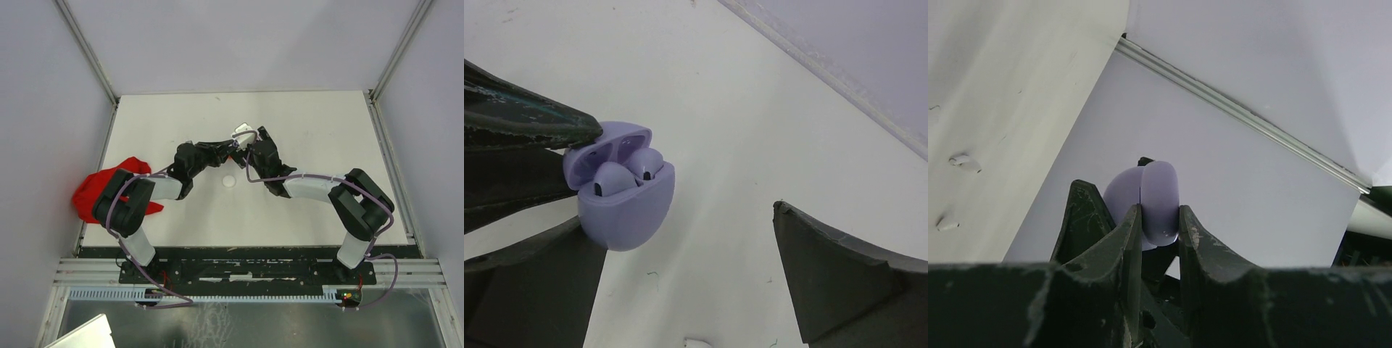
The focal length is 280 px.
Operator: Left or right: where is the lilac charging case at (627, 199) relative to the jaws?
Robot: left
